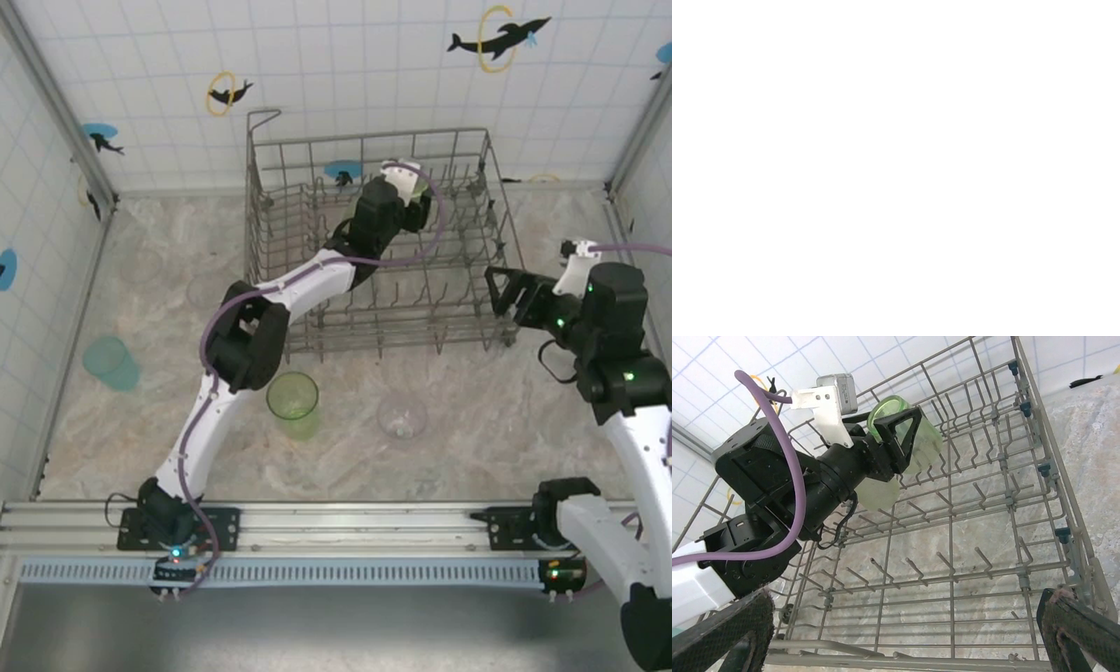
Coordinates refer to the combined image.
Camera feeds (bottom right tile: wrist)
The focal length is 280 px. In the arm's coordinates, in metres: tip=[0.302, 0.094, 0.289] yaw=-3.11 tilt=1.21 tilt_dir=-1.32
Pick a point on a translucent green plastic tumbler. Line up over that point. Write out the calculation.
Translucent green plastic tumbler: at (925, 442)
Where the gripper would land: (999, 664)
Offset right in the picture ≈ -0.041 m
Offset up in the picture ≈ 0.270 m
Picture right, in the arm's axes = (cos(yaw), sin(yaw)) = (cos(-3.11), sin(-3.11)) = (-1.000, -0.032)
Picture up, in the arm's axes = (-sin(yaw), cos(yaw)) = (0.032, -1.000)
Move = offset right × picture right + offset up × picture up = -0.041 × (-1.000, -0.032) + 0.270 × (0.032, -1.000) = (0.050, -0.269) m
New position = tip + move = (0.302, 0.094) + (0.050, -0.269) = (0.352, -0.175) m
Length of the move = √(0.050² + (-0.269)²) = 0.274 m
Already lined up (within 0.02 m)? 0.274 ≥ 0.02, so no
